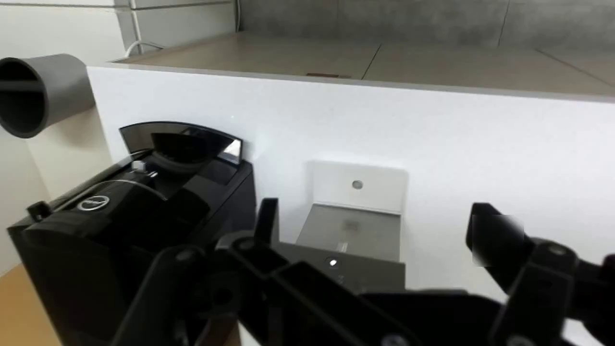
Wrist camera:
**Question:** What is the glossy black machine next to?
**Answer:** It is next to a plain white surface.

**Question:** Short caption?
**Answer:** Robot gripper near a glossy black appliance

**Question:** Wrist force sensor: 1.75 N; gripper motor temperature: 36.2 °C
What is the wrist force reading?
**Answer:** The wrist force sensor reads 1.75 N.

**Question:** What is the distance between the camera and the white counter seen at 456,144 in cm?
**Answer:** 62.0cm

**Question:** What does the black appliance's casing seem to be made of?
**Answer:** It seems to be made of shiny plastic.

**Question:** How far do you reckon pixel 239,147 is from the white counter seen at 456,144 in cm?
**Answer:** 40.7cm

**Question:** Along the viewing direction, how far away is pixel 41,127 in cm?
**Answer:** 82.1cm

